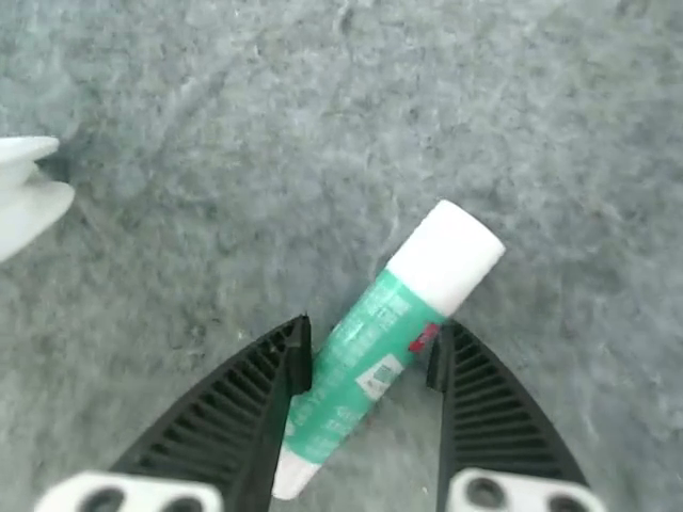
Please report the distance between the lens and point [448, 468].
7.6 centimetres
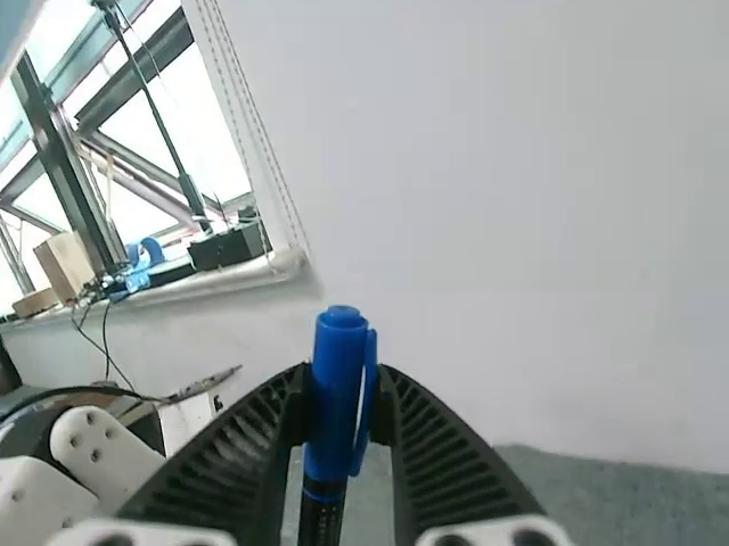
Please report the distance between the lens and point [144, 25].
99.7 centimetres
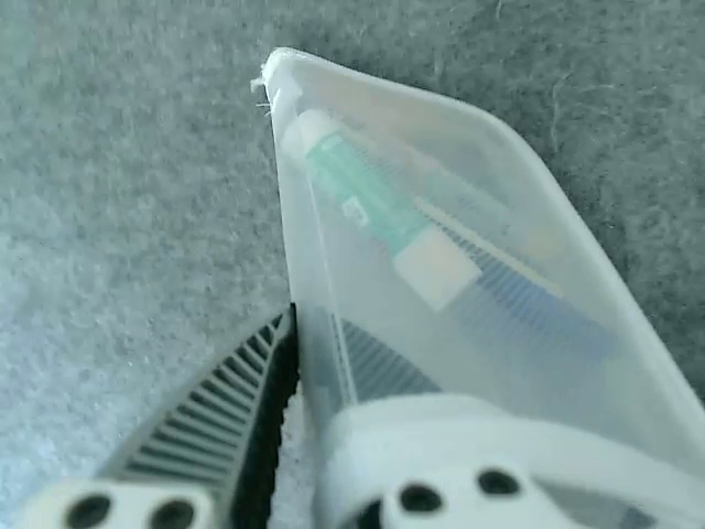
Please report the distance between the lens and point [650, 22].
27.3 centimetres
